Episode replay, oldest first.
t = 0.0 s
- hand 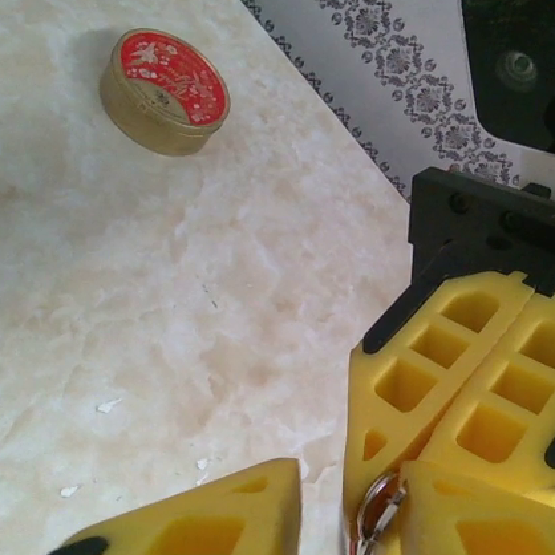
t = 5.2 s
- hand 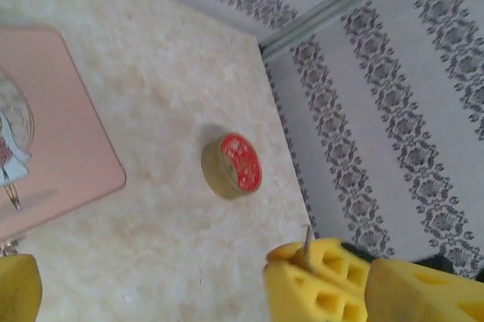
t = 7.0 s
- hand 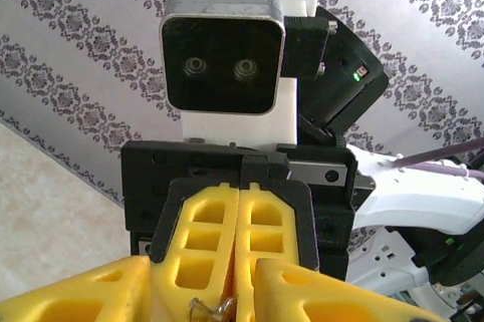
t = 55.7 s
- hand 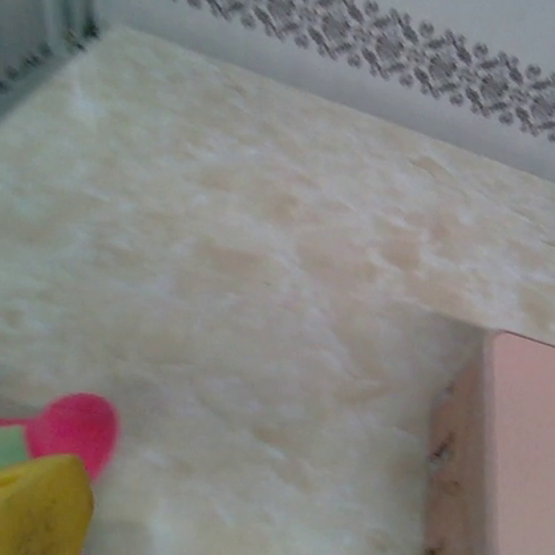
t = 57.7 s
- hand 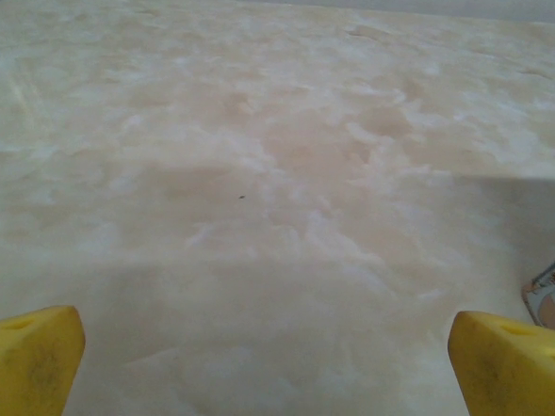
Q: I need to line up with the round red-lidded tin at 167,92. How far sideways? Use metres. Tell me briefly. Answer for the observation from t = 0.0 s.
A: It comes to 0.145 metres to the left.
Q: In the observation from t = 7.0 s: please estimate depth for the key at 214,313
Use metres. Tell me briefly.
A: 0.105 metres or so.
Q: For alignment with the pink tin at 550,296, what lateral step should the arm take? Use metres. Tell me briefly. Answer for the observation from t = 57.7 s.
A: About 0.128 metres to the right.
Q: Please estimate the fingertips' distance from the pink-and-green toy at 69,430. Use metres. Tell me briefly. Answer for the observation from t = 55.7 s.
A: Distance is 0.189 metres.
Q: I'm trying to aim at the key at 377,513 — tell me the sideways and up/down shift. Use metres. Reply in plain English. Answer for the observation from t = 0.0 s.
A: 0.005 metres to the right and 0.010 metres down in the gripper frame.
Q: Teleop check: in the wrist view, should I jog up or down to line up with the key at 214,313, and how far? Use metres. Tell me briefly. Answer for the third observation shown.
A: Around 0.017 metres down, I think.
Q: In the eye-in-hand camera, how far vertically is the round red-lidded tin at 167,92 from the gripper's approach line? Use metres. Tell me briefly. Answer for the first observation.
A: Moving 0.036 metres up aligns it.
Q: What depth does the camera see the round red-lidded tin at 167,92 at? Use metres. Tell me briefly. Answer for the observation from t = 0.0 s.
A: It's roughly 0.412 metres from the lens.
